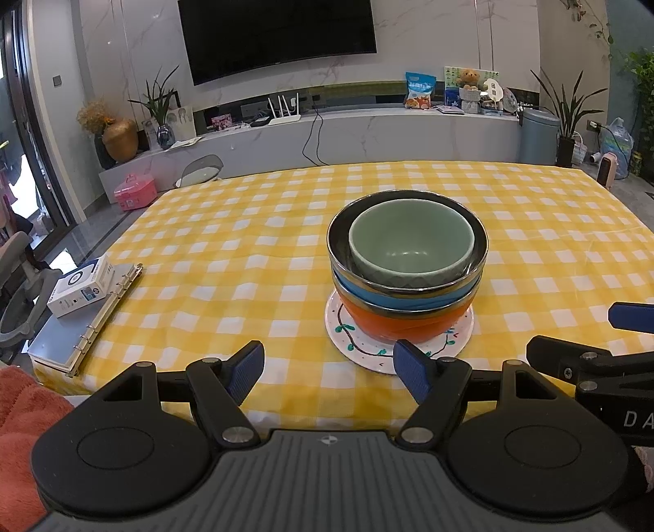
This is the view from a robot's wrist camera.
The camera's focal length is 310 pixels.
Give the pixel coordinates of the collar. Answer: The camera can't see the collar from here.
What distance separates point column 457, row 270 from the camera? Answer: Roughly 0.17 meters from the viewpoint.
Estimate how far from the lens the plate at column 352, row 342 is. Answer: Roughly 0.26 meters.
